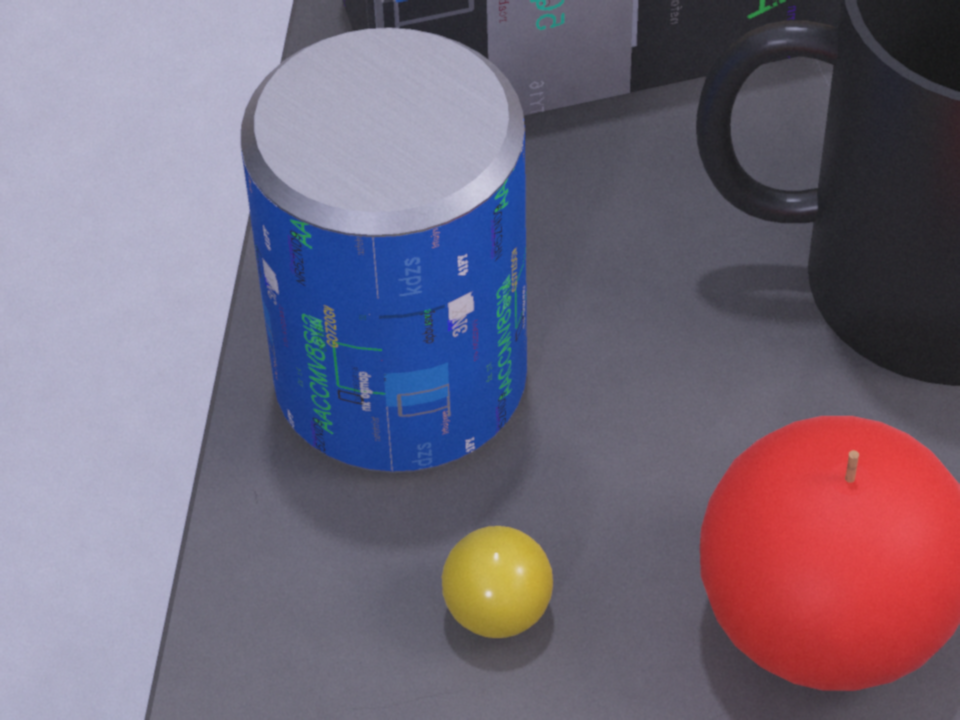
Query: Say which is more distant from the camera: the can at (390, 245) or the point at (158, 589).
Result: point at (158, 589)
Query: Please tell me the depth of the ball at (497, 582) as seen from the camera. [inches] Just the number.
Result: 25
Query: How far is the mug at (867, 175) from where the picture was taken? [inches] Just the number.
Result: 27
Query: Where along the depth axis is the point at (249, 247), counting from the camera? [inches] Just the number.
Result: 30
